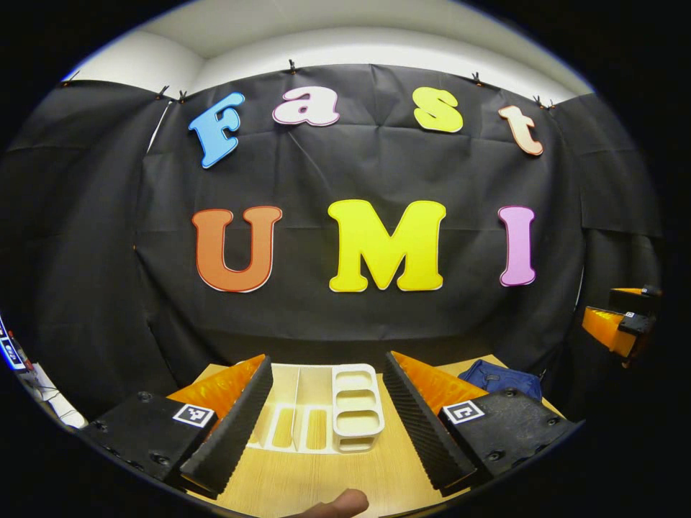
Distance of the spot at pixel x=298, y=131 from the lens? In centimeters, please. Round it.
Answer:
60
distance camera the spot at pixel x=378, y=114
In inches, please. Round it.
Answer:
24
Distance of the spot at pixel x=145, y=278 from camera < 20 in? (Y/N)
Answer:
N
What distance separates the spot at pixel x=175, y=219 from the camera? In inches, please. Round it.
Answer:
24
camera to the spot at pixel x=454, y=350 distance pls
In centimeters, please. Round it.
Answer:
68
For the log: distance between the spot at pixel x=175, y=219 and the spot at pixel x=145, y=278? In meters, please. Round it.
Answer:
0.28
